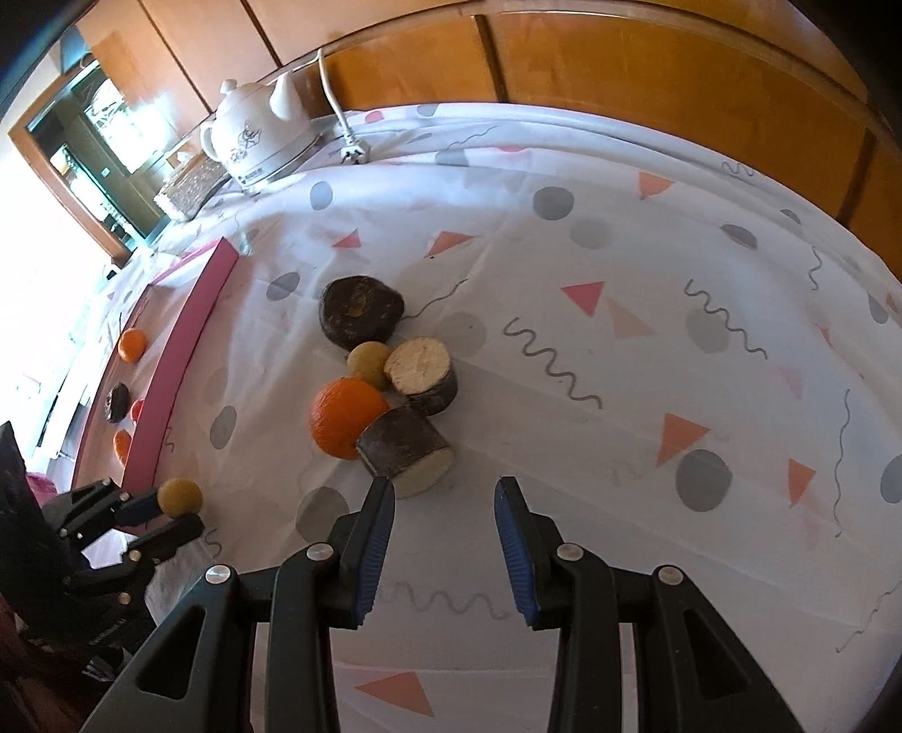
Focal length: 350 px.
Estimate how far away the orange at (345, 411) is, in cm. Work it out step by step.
True size ≈ 3.7 cm
Edges: (321, 449), (365, 382)
Size in pixels = sqrt((365 - 321)^2 + (449 - 382)^2) = 80 px
Depth = focal length * true size / size in pixels = 350 * 3.7 / 80 = 16.2 cm
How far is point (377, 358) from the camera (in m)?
0.17
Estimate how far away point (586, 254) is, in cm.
19.7
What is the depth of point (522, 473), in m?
0.15
